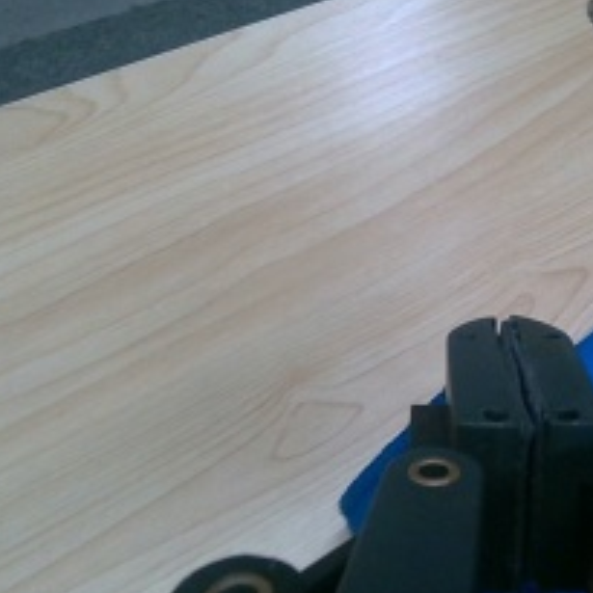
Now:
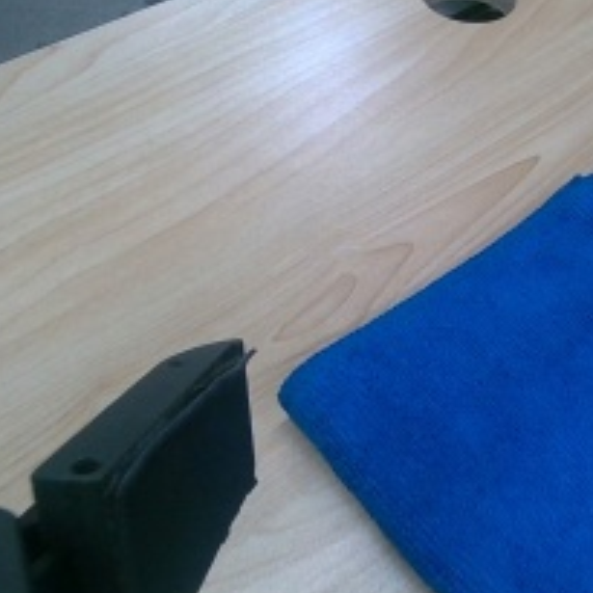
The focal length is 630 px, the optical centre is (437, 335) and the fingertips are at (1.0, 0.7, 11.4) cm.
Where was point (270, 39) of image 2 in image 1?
[443, 44]
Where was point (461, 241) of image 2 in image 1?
out of view
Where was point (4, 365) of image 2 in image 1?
[203, 348]
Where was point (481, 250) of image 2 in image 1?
out of view
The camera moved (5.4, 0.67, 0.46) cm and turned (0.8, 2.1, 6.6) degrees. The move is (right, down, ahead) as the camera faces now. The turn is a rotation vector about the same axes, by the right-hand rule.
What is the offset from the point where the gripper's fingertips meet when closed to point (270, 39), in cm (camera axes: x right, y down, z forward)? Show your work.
In image 1: (443, 44)
Lens distortion: small
Without the rotation = (443, 44) rotated by (-0.8, -2.1, -6.6) degrees = (387, 57)
Disparity in x = 387 - 270 = 117 px
Pixels from centre = 387 - 437 = -50 px
Depth = (focal length * move right - pixels from centre * move ahead) / disparity = (630 * 5.4 - (-50) * 0.46) / 117 = (3402 - (-23)) / 117 = 3425 / 117 = 29.3 cm
Right of the camera ≈ -7.8 cm
Down from the camera ≈ -13.9 cm
From the fingertips = (right, down, depth) - fingertips = (-7.8, -13.9, 29.3) - (1.0, 0.7, 11.4) = (-8.8, -14.6, 17.9) cm
Is that point where the fingertips would close? no
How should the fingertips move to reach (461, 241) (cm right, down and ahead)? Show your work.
In image 1: out of view, so can't triangulate
Estimated depth ≈ 23.6 cm
Right of the camera = (x - centre x) * depth / focal length = (461 - 437) * 23.6 / 630 = 0.9 cm
Down from the camera = (y - centre y) * depth / focal length = (241 - 335) * 23.6 / 630 = -3.5 cm
From the fingertips = (right, down, depth) - fingertips = (0.9, -3.5, 23.6) - (1.0, 0.7, 11.4) = (-0.1, -4.2, 12.2) cm
Is that point where the fingertips would close? no
